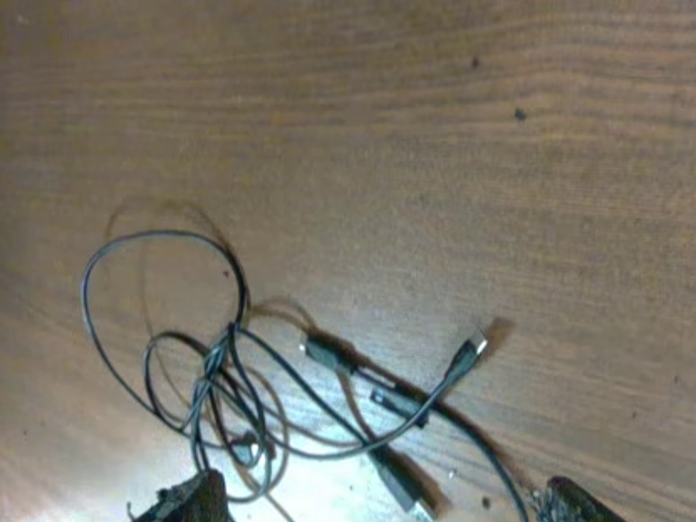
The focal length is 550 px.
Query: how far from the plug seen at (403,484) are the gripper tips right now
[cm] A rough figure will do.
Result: roughly 20 cm
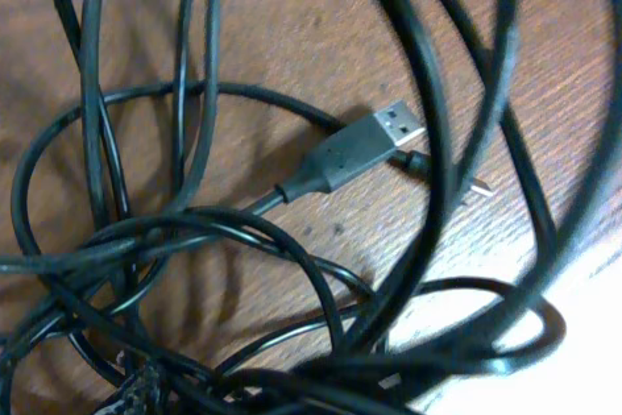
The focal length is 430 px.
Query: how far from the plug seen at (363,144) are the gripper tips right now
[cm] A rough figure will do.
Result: roughly 8 cm
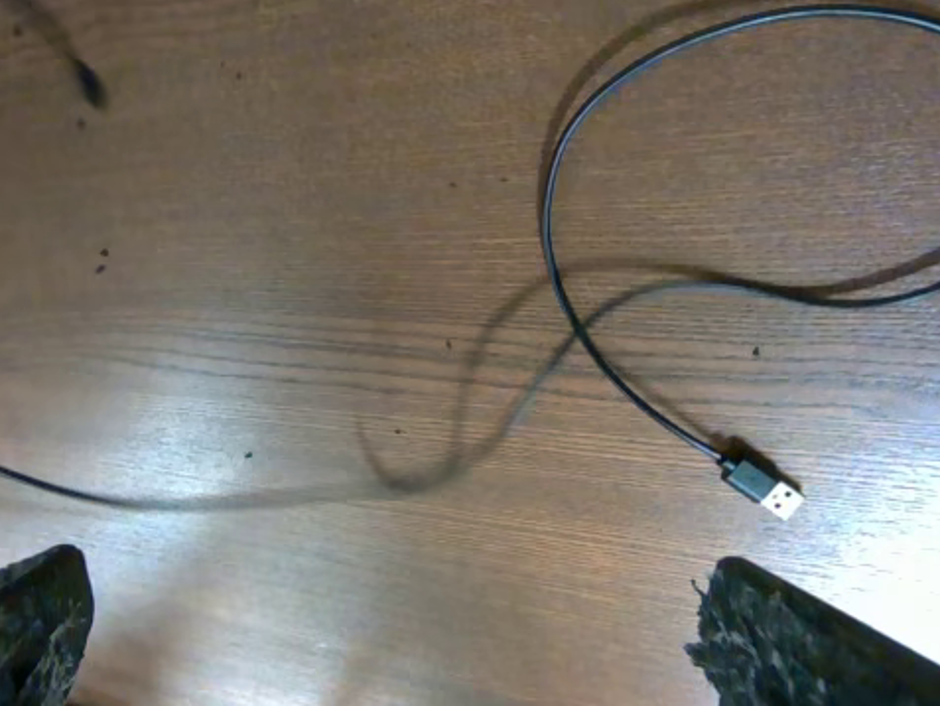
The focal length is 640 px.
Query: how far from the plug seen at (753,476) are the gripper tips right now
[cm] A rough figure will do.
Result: roughly 21 cm
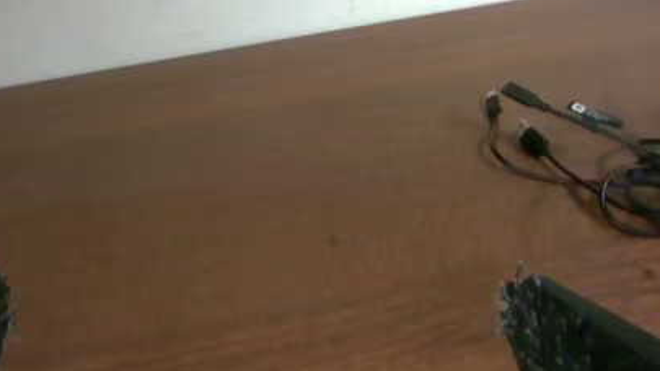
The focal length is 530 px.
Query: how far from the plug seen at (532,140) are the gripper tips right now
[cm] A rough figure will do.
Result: roughly 36 cm
